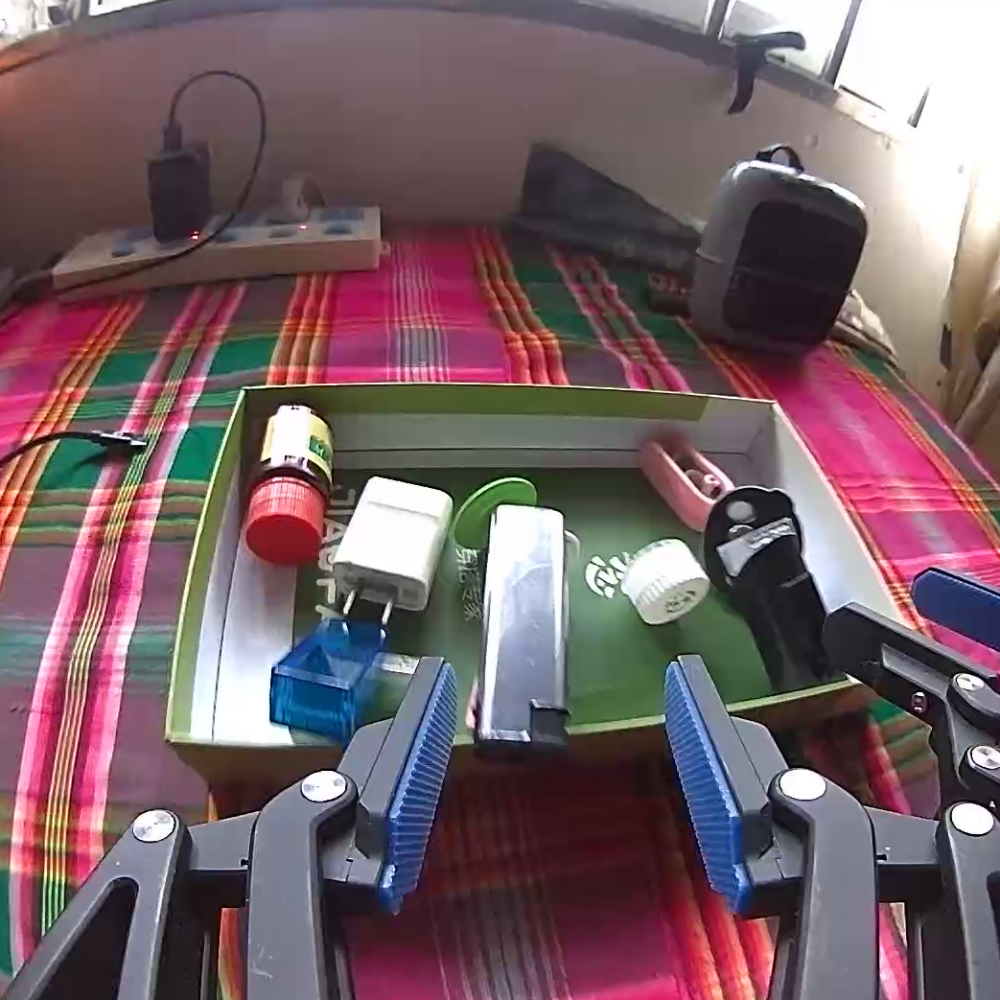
Looking through the camera, which side of the white charger does the pink clip not sit on, right or left?
A. right B. left
B
To drag the pink clip away from the centre of the photo, which way should it be pulled, right or left?
A. right B. left
A
